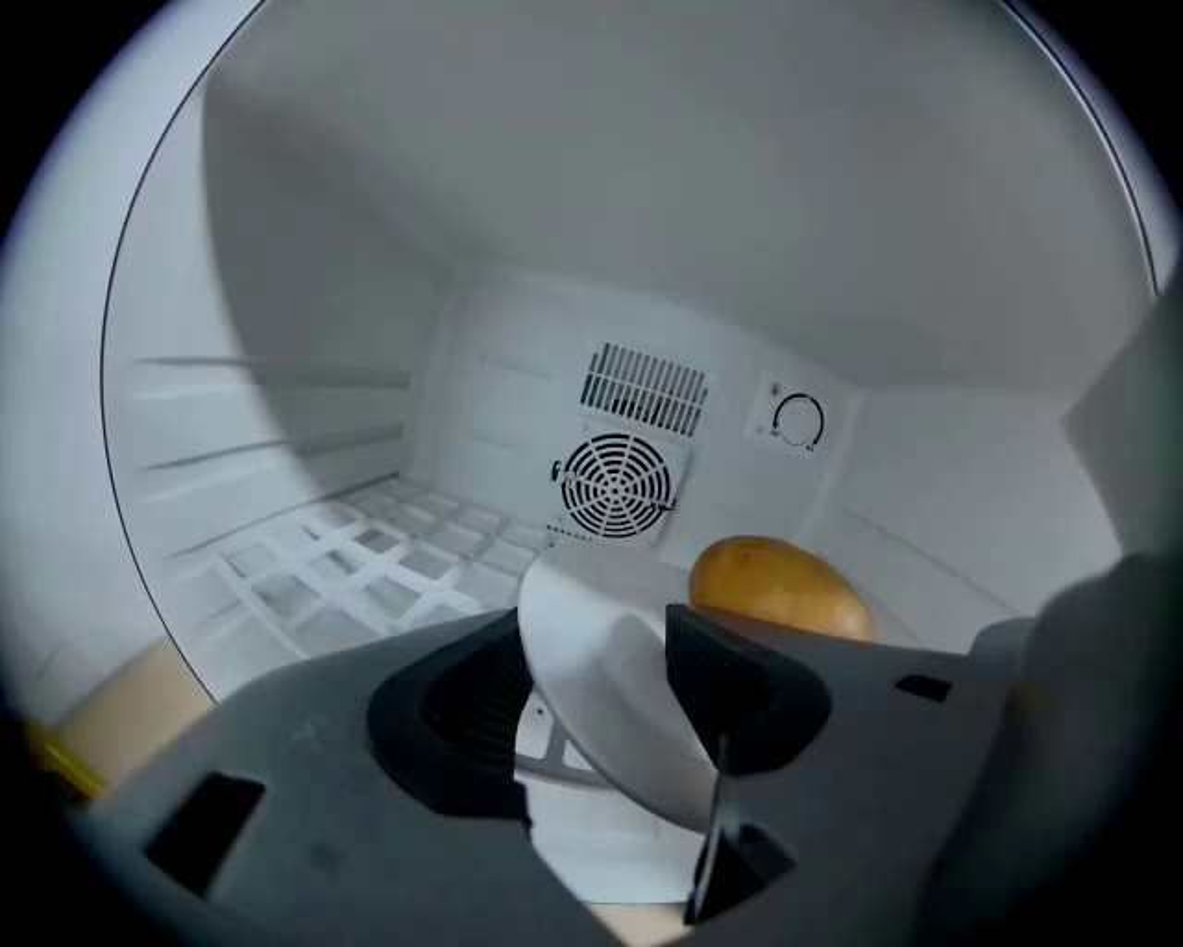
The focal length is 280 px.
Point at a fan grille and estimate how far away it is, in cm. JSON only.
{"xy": [616, 487], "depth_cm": 18.3}
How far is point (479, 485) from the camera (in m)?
0.197
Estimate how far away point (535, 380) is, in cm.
18.0
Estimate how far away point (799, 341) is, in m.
0.153
